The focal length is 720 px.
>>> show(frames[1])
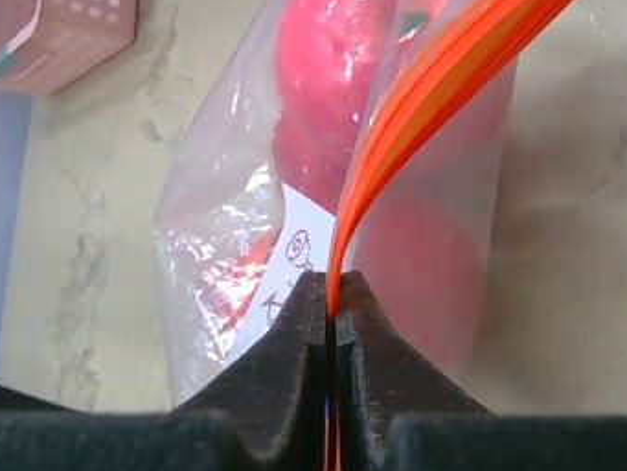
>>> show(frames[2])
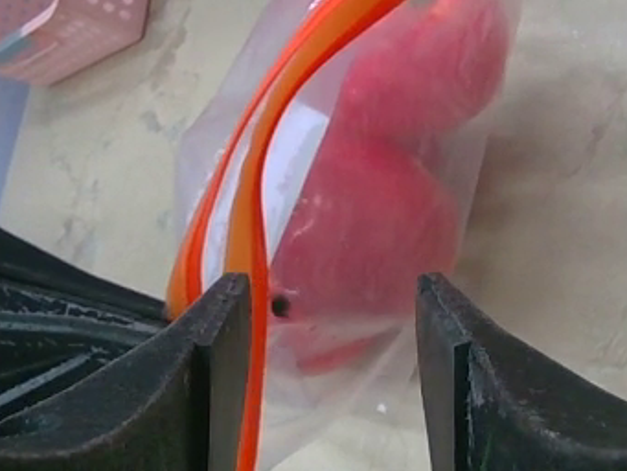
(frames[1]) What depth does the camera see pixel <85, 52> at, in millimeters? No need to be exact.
608

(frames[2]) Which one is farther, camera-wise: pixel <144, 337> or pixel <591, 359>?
pixel <591, 359>

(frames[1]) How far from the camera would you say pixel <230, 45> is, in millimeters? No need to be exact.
480

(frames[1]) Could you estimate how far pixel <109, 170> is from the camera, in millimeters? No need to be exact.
607

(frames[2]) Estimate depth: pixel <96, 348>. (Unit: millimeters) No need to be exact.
179

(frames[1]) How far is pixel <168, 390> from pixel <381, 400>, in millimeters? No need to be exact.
433

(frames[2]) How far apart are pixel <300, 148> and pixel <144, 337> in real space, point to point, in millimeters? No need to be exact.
62

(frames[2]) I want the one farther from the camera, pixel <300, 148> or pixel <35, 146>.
pixel <35, 146>

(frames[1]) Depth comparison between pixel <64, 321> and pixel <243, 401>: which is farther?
pixel <64, 321>

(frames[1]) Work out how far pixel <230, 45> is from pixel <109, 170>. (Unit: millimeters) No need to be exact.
186

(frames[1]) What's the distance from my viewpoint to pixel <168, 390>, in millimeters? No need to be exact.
493

